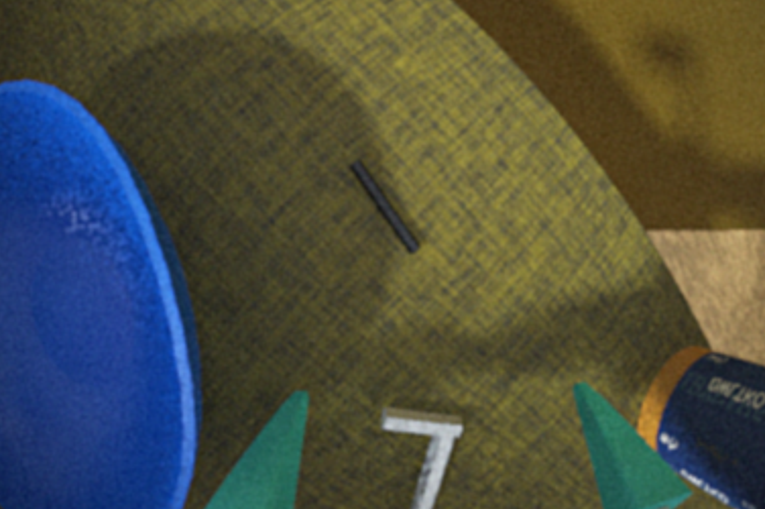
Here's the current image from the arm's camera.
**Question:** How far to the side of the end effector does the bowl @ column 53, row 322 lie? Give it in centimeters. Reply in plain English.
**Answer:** 16.3 centimetres left to line up with the bowl @ column 53, row 322.

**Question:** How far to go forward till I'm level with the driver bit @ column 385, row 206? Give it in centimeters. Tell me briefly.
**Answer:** Close to 4.4 centimetres.

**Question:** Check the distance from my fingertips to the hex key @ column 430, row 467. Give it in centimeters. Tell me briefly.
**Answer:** I estimate 4.2 centimetres.

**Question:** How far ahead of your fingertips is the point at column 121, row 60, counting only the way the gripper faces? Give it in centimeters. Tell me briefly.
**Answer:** 6.3 centimetres forward.

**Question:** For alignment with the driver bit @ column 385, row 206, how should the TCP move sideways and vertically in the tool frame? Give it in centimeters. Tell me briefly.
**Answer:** 1.9 centimetres left and 4.8 centimetres up in the gripper frame.

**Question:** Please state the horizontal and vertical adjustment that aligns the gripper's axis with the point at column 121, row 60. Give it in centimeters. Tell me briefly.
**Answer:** Adjust 13.3 centimetres left and 11.5 centimetres up.

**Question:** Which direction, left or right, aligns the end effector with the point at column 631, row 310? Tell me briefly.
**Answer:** I'm going with right.

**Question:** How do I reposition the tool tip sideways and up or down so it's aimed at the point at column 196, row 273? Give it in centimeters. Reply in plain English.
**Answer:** 9.0 centimetres left and 3.3 centimetres up to line up with the point at column 196, row 273.

